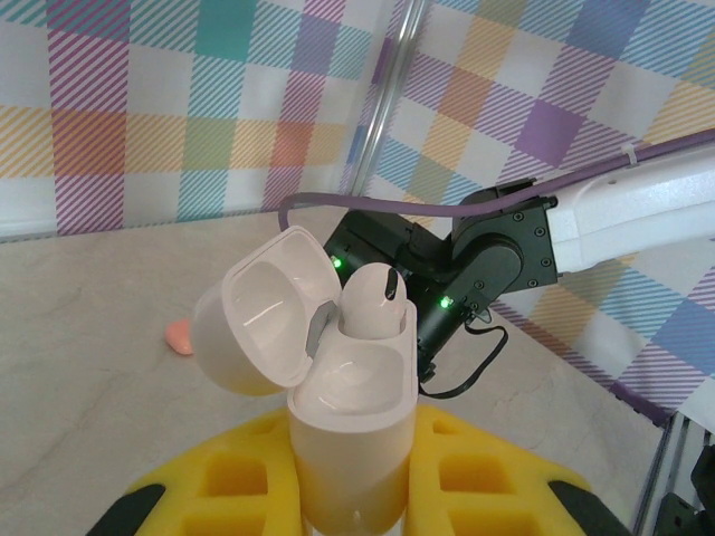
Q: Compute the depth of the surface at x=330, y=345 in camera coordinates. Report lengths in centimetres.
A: 8.3 centimetres
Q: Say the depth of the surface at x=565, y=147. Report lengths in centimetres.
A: 73.0 centimetres
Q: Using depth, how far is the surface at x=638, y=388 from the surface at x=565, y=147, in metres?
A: 0.417 metres
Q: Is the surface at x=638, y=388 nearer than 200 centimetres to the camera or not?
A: Yes
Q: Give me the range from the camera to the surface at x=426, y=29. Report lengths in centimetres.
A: 85.3 centimetres
